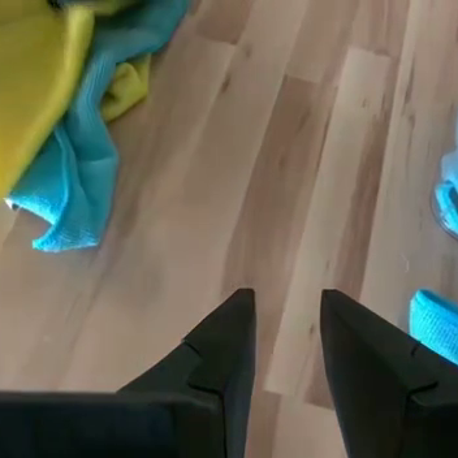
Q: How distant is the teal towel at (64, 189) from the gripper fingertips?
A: 19.2 cm
